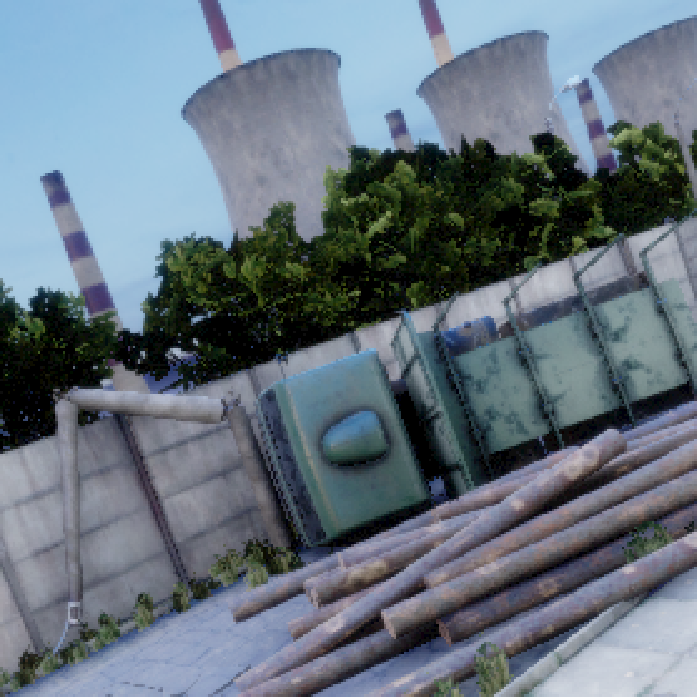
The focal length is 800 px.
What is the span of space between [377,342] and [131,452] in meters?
6.61

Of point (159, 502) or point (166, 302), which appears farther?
point (166, 302)

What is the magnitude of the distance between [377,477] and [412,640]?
4.50m

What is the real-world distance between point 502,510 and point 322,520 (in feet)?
14.6

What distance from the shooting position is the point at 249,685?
8.58m

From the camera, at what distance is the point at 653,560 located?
8109mm

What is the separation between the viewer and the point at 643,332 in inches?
623

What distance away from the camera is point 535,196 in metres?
28.3

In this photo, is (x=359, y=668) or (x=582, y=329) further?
(x=582, y=329)

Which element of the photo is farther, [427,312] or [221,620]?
[427,312]

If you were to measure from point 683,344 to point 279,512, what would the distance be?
8.50m

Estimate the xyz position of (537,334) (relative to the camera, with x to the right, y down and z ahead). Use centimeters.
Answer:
(367, -19, 1573)

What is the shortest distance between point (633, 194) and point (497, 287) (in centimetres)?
2479

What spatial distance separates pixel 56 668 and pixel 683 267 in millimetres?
22564

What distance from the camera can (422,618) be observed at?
841cm

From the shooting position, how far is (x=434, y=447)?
14.7m

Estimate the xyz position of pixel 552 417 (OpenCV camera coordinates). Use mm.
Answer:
(3886, 1387, 15279)

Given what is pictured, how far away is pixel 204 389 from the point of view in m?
16.3

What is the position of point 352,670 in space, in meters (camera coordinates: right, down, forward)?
(0.04, 3.57, 8.51)

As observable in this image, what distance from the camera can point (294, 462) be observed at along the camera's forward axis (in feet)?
46.6

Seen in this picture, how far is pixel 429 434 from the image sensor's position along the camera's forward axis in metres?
14.7

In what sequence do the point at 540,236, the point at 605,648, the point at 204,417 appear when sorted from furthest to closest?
the point at 540,236 > the point at 204,417 > the point at 605,648

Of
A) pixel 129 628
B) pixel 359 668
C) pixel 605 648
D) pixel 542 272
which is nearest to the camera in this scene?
pixel 605 648
